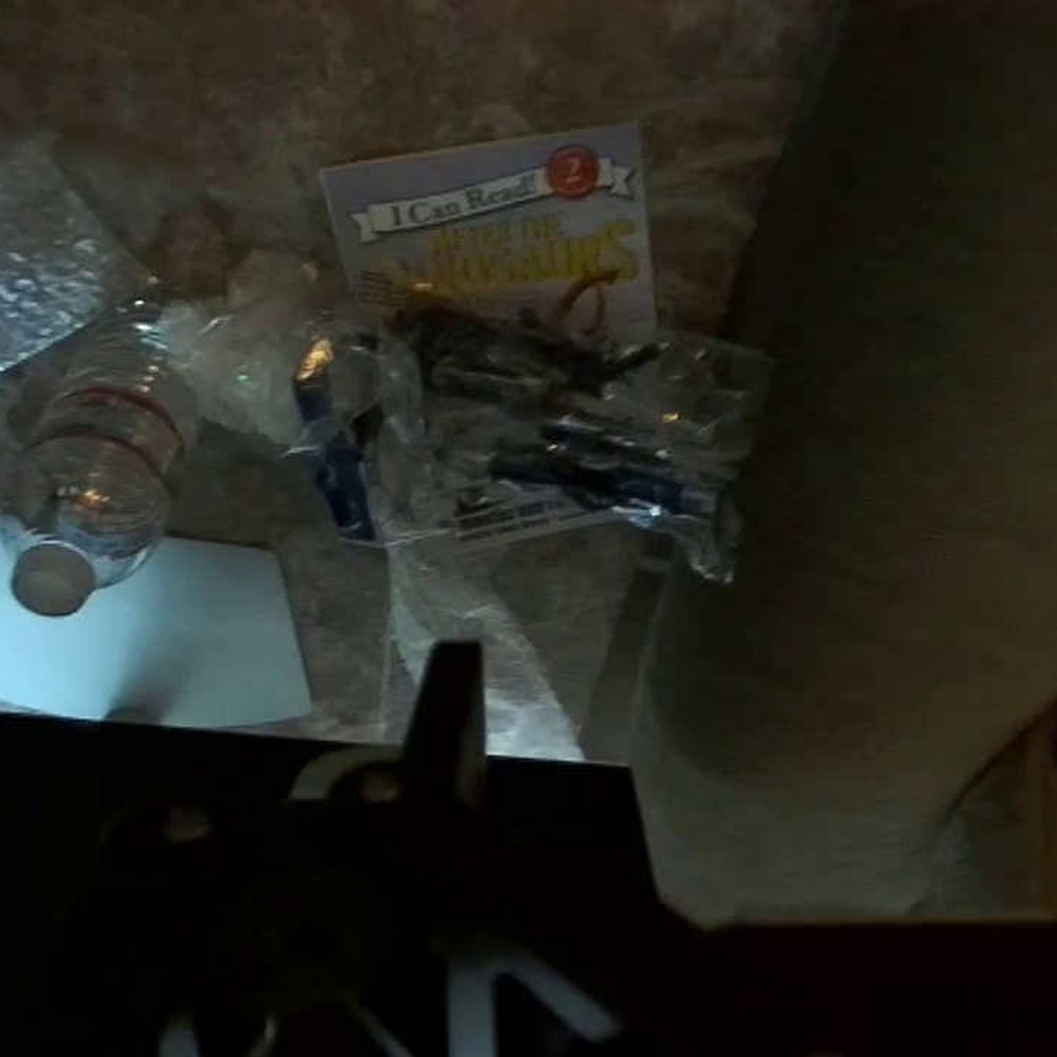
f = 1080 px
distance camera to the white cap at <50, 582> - 40.9 centimetres
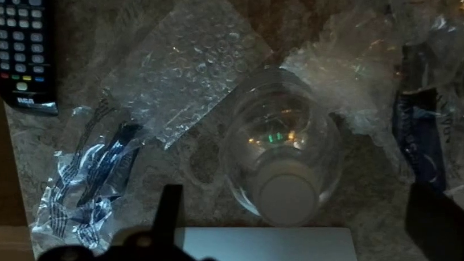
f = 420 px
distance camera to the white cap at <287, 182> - 17.4 centimetres
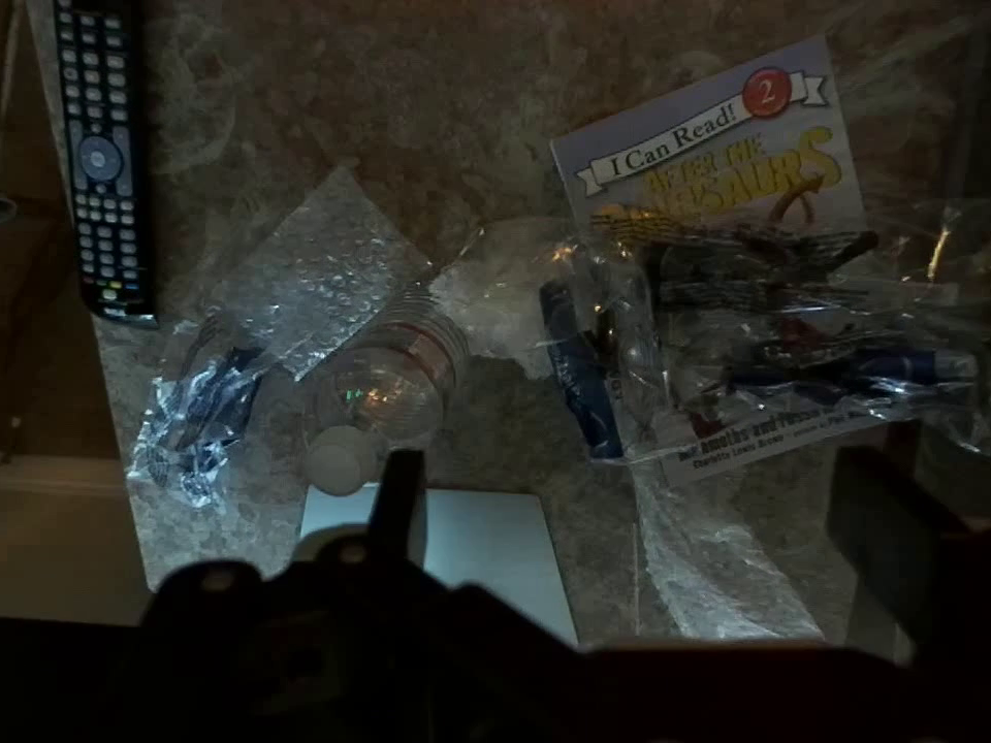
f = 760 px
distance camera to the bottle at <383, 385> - 34.8 centimetres
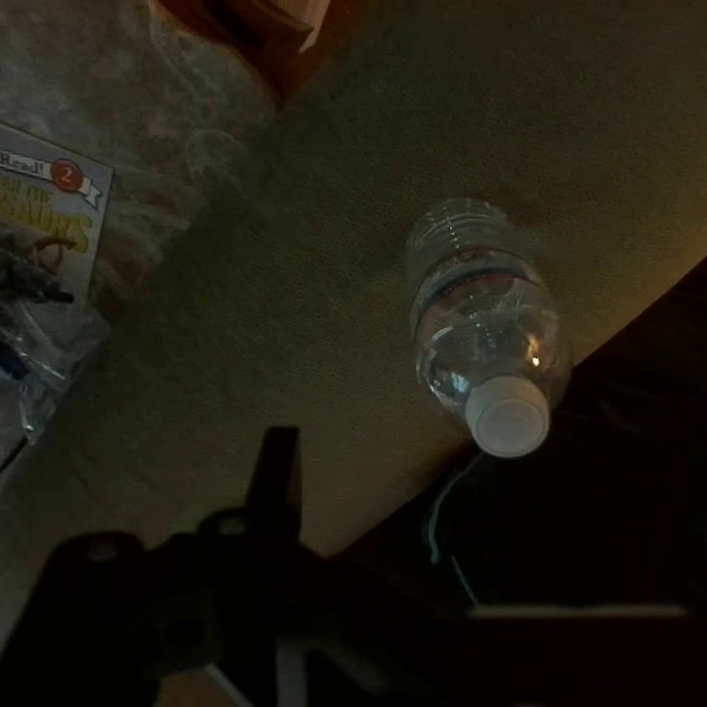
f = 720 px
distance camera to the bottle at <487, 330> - 28.6 centimetres
